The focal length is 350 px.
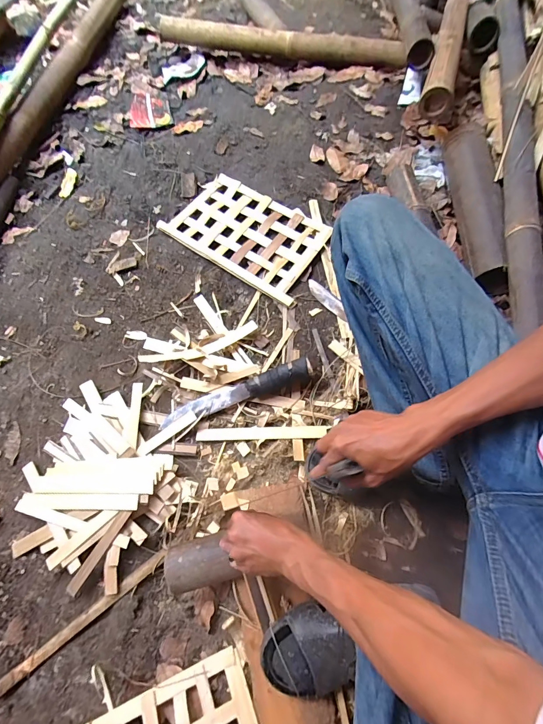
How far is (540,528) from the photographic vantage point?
33.5 centimetres

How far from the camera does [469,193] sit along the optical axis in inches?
29.65

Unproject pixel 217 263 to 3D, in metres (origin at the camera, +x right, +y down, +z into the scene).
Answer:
(-0.125, -0.228, 0.805)

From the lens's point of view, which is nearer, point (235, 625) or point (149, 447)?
point (235, 625)

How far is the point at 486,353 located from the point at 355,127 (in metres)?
0.858

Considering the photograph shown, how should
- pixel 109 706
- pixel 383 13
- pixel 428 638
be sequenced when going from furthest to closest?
pixel 383 13 > pixel 109 706 > pixel 428 638

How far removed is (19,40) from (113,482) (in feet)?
5.047

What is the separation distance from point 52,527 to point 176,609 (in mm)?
258

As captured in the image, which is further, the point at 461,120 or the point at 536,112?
the point at 461,120

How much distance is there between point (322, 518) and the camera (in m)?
0.590

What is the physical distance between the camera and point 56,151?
96.5 centimetres

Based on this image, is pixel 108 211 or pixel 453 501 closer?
pixel 453 501

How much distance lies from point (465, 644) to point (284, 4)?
5.656 ft

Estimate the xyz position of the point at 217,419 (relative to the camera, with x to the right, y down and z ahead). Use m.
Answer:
(-0.104, 0.112, 0.674)

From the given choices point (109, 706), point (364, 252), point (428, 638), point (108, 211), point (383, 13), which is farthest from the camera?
point (383, 13)

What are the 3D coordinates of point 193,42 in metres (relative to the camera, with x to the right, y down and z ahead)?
(-0.240, -0.983, 1.067)

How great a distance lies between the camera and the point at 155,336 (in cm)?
75.1

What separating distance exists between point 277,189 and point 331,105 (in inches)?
14.14

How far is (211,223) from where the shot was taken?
2.808 feet

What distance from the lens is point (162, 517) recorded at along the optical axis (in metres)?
0.609

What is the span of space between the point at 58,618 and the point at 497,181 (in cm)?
118.8

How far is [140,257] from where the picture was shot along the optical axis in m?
0.827

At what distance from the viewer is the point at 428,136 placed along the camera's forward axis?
912 millimetres
